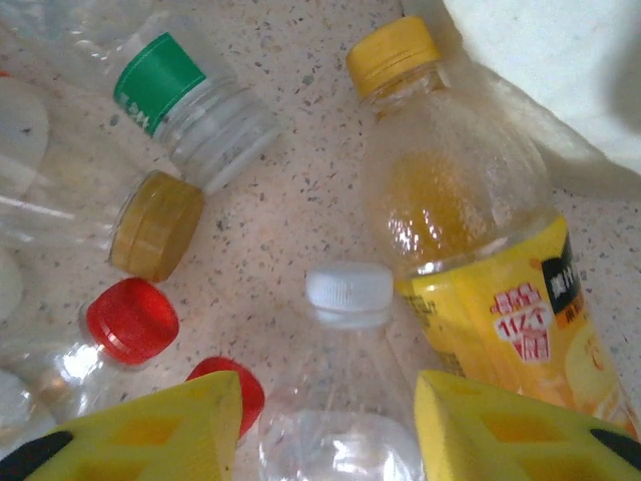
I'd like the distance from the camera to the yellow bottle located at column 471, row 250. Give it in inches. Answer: roughly 4.8 in
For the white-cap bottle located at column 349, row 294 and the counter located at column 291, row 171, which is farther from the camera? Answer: the counter
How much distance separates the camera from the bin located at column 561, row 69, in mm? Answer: roughly 114 mm
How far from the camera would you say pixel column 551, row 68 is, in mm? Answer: roughly 117 mm
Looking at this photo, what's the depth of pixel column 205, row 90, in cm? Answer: roughly 13.0 cm
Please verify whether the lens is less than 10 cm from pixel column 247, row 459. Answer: no
